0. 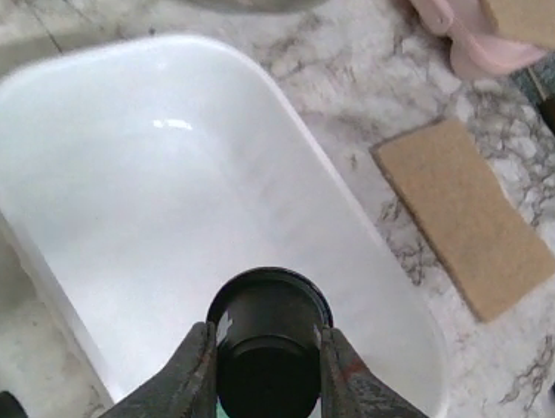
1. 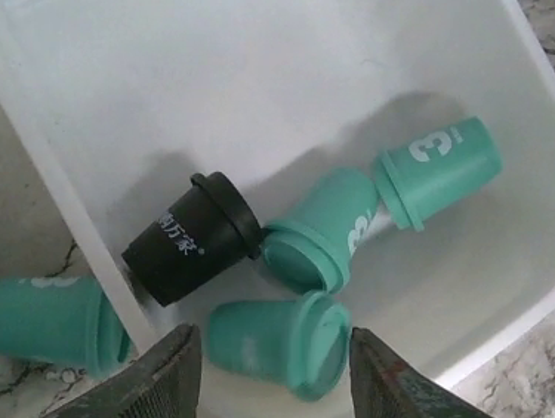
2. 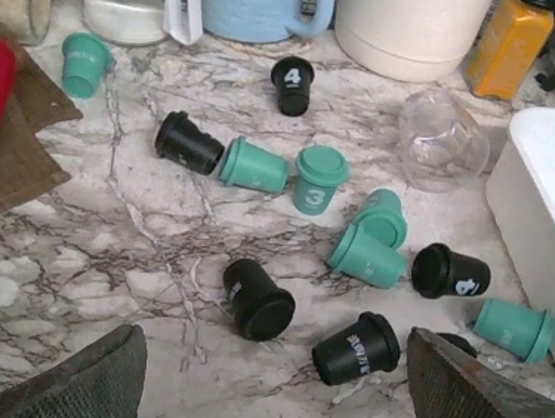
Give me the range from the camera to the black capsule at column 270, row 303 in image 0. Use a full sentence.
Relative to the camera, the black capsule at column 270, row 303 in image 0 sits at a depth of 150 millimeters.

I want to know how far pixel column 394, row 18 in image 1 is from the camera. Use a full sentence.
Relative to the camera, pixel column 394, row 18 in image 1 sits at a depth of 249 millimeters.

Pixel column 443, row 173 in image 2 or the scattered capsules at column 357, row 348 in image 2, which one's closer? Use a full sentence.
Looking at the scattered capsules at column 357, row 348 in image 2 and pixel column 443, row 173 in image 2, the camera sits closer to the scattered capsules at column 357, row 348 in image 2.

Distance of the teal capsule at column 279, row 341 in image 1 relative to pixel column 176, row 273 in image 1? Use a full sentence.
As the crow flies, pixel column 176, row 273 in image 1 to the teal capsule at column 279, row 341 in image 1 is 40 millimeters.

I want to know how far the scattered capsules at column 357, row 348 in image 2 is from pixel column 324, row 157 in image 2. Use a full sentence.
As the crow flies, the scattered capsules at column 357, row 348 in image 2 to pixel column 324, row 157 in image 2 is 140 millimeters.

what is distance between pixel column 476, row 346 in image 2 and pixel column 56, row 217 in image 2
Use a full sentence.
The real-world distance between pixel column 476, row 346 in image 2 and pixel column 56, row 217 in image 2 is approximately 277 millimeters.

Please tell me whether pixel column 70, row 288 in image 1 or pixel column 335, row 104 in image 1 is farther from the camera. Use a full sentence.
Of pixel column 70, row 288 in image 1 and pixel column 335, row 104 in image 1, the one with the larger depth is pixel column 335, row 104 in image 1.

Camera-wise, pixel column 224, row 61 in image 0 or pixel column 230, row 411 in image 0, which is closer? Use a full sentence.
Of pixel column 224, row 61 in image 0 and pixel column 230, row 411 in image 0, the one in front from the camera's view is pixel column 230, row 411 in image 0.

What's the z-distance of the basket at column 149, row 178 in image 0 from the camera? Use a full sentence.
The camera depth at the basket at column 149, row 178 in image 0 is 340 millimeters.

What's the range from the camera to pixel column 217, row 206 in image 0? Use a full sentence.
The distance between the camera and pixel column 217, row 206 in image 0 comes out to 353 millimeters.

